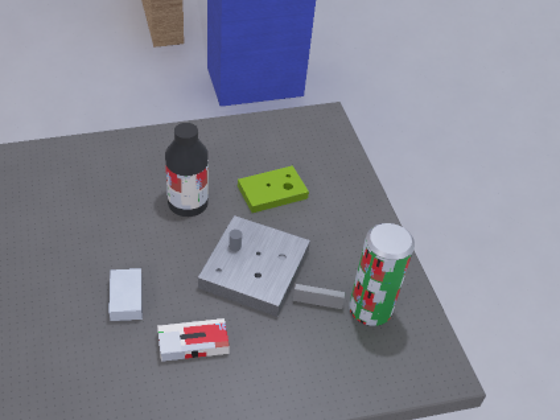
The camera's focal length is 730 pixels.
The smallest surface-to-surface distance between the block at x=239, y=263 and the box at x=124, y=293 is 70 mm.
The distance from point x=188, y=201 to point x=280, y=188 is 135 mm.
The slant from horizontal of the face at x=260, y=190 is 1°.
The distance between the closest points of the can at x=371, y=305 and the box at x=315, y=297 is 8 mm.
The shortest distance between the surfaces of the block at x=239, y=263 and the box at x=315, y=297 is 7 mm.
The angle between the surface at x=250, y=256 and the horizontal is 1°.
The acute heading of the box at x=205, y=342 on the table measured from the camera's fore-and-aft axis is 74°.
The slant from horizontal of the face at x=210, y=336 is 0°.
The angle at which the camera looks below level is 46°.
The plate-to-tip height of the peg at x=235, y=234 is 24 mm.
